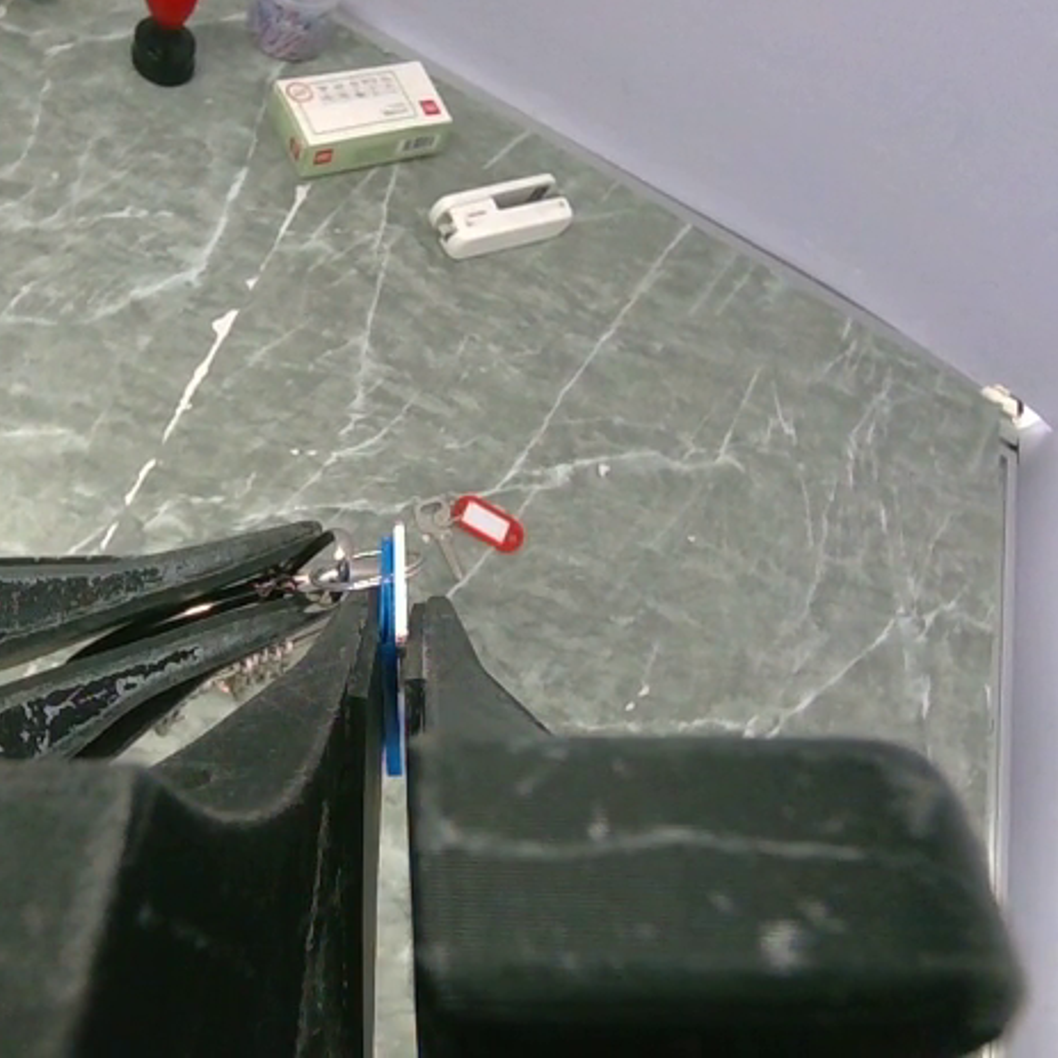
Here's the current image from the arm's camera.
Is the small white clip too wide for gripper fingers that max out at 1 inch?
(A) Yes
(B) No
A

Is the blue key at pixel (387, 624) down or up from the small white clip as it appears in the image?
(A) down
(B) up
A

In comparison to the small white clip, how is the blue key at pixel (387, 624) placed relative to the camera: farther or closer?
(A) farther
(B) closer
B

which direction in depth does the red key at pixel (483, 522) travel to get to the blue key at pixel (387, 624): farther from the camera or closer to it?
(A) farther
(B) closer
B

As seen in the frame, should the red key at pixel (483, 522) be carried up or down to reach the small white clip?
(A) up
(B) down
A

